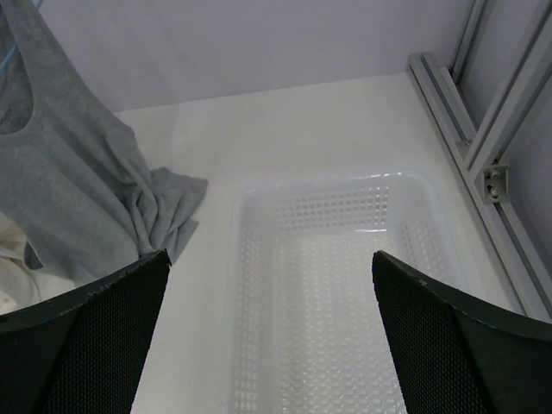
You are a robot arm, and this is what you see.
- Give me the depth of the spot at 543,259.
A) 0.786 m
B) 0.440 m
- B
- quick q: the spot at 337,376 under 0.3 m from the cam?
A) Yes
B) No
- B
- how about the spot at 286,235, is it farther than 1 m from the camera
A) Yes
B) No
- B
